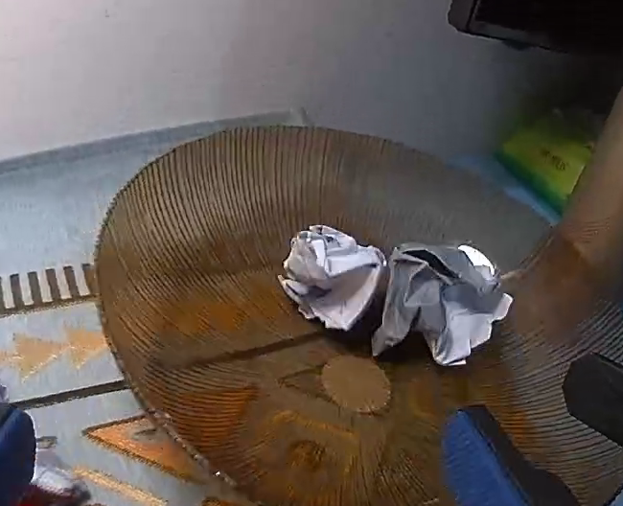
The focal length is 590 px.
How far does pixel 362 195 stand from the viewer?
0.377 meters

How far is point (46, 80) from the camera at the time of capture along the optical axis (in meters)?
0.317

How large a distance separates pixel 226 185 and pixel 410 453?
0.178 metres

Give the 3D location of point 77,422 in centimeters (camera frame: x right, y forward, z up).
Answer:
(-10.3, 24.0, -7.6)

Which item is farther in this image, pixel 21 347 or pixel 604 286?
pixel 604 286

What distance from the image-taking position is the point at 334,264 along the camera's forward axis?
31.3 cm

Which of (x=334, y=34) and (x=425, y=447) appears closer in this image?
(x=425, y=447)

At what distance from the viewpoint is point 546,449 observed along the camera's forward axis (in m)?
0.269

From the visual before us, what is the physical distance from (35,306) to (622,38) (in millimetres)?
441

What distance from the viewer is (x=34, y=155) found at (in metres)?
0.342

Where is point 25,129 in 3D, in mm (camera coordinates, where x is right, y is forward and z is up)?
(-175, 328, 77)

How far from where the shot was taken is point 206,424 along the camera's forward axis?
10.19 inches

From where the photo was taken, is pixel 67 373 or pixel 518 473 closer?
pixel 518 473

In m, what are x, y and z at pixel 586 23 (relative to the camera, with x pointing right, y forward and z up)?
(0.196, 0.358, 0.157)

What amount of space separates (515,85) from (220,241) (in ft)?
1.217

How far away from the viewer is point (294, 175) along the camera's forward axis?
0.361 metres

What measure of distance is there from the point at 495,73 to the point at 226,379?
39.5 centimetres

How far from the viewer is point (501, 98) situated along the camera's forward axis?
1.798 feet

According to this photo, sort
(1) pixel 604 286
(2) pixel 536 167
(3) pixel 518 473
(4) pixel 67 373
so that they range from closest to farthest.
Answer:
(3) pixel 518 473 → (4) pixel 67 373 → (1) pixel 604 286 → (2) pixel 536 167

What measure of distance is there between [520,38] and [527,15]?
0.055 feet

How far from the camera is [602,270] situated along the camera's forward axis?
0.322 m

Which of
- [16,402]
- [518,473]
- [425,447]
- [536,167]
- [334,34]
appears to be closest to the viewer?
[518,473]

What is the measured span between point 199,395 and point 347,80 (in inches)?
10.79
